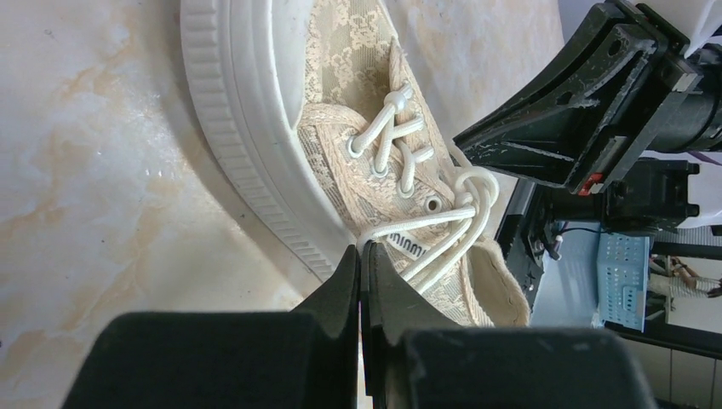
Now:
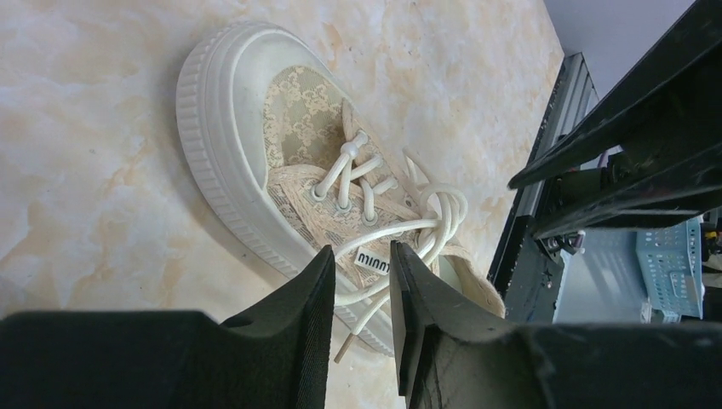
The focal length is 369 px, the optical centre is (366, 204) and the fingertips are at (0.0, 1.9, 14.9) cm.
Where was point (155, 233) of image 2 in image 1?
[131, 168]
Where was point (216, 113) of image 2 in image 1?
[246, 12]
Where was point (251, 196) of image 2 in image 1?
[275, 135]
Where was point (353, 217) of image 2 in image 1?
[389, 185]
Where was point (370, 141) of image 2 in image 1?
[415, 96]
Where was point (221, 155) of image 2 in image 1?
[243, 72]
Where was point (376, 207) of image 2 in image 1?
[415, 177]
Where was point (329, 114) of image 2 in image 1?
[374, 53]
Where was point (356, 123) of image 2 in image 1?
[403, 71]
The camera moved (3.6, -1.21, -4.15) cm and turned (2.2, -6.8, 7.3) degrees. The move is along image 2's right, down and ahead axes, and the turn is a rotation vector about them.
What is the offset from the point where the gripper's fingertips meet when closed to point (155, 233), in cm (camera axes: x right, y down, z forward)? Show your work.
In image 1: (131, 168)
Lens distortion: small
With the camera's turn undone = (131, 168) rotated by (-2.2, 6.8, -7.3) degrees = (187, 210)
Shift in x = 187 - 155 = 32 px
Pixels from centre = 187 - 366 = -179 px
Depth = (focal length × move right - pixels from centre × move ahead) / shift = (369 × 3.6 - (-179) × (-4.15)) / 32 = (1328.4 - 742.85) / 32 = 585.55 / 32 = 18.3 cm
Right of the camera = (x - centre x) × depth / focal length = (155 - 366) × 18.3 / 369 = -10.5 cm
Down from the camera = (y - centre y) × depth / focal length = (233 - 204) × 18.3 / 369 = 1.4 cm
Offset = (right, down, depth) - fingertips = (-10.5, 1.4, 18.3) - (0.0, 1.9, 14.9) = (-10.5, -0.5, 3.4) cm
Between the fingers? no
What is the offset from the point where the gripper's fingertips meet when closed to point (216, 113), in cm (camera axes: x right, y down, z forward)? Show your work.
In image 1: (246, 12)
Lens distortion: small
With the camera's turn undone = (246, 12) rotated by (-2.2, 6.8, -7.3) degrees = (273, 49)
Shift in y = 49 - 113 = -64 px
Pixels from centre = 49 - 204 = -155 px
Depth = (focal length × move down - pixels from centre × move ahead) / shift = (369 × (-1.21) - (-155) × (-4.15)) / (-64) = (-446.49 - 643.25) / (-64) = -1089.74 / (-64) = 17.0 cm
Right of the camera = (x - centre x) × depth / focal length = (216 - 366) × 17.0 / 369 = -6.9 cm
Down from the camera = (y - centre y) × depth / focal length = (113 - 204) × 17.0 / 369 = -4.2 cm
Offset = (right, down, depth) - fingertips = (-6.9, -4.2, 17.0) - (0.0, 1.9, 14.9) = (-6.9, -6.1, 2.1) cm
Between the fingers? no
